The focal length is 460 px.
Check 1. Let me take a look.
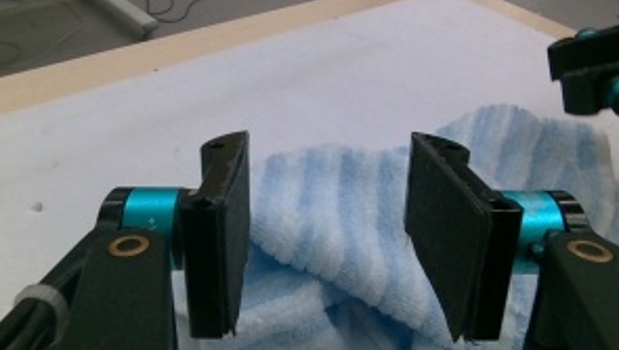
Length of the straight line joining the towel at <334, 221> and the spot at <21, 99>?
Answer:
10.2 inches
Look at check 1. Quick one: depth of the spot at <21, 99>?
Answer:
12.4 inches
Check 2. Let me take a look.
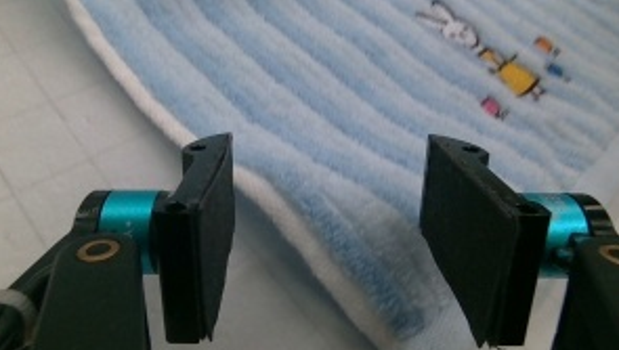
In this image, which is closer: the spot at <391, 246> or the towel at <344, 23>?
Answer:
the spot at <391, 246>
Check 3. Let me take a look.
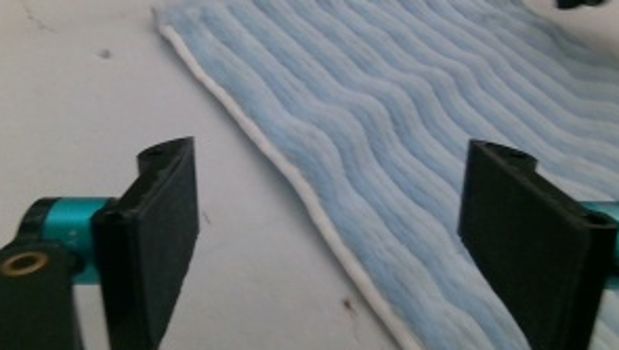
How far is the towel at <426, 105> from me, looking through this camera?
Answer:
9.2 inches
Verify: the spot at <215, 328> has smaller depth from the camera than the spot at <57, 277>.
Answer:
no
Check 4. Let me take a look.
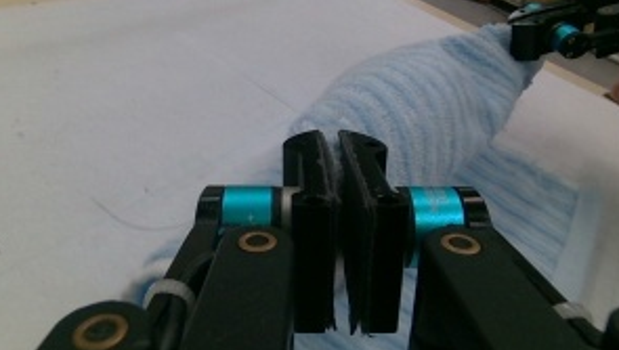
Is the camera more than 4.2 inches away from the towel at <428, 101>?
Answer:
yes
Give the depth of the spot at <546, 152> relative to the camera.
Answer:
14.2 inches
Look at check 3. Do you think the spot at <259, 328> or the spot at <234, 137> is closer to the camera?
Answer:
the spot at <259, 328>
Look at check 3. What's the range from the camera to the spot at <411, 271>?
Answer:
6.6 inches
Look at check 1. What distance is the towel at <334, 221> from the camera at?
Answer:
7.8 inches
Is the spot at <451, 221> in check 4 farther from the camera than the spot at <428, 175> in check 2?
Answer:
no
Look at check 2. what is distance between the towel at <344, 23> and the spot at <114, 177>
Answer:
4.3 inches
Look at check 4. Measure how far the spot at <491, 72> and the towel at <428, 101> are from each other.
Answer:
2.7 inches
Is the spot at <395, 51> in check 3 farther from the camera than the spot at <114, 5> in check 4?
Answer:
no
